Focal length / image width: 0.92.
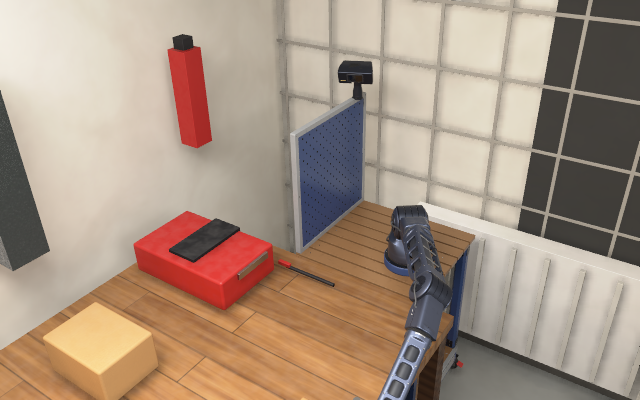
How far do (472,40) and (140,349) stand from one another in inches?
73.55

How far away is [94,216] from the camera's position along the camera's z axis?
251.2 cm

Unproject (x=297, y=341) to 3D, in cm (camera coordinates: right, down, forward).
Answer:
(-8.2, 51.4, 214.1)

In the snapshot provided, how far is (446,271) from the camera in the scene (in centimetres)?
249.4

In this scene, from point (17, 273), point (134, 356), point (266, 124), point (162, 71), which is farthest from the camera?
point (266, 124)

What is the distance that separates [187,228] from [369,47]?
4.127ft

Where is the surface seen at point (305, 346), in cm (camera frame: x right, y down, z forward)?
(-5.2, 52.6, 211.9)

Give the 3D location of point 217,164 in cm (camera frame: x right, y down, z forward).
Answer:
(-53.6, -18.6, 308.4)

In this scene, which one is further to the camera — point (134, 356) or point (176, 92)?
point (176, 92)

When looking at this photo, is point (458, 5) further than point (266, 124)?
No

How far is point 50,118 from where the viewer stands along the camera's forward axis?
7.271ft

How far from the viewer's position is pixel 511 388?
3.011 m

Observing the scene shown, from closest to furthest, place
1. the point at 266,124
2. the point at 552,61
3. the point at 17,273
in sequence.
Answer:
the point at 17,273 → the point at 552,61 → the point at 266,124

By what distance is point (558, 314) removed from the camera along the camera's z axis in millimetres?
2812

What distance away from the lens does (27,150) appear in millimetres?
2174

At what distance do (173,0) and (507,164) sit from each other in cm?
168.3

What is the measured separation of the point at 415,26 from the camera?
107.75 inches

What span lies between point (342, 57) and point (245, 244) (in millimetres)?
1178

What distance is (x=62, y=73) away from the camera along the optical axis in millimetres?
2207

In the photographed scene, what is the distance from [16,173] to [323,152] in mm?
1198

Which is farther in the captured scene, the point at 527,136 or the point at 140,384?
the point at 527,136

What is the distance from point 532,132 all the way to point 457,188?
485mm

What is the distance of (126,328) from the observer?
1987 millimetres
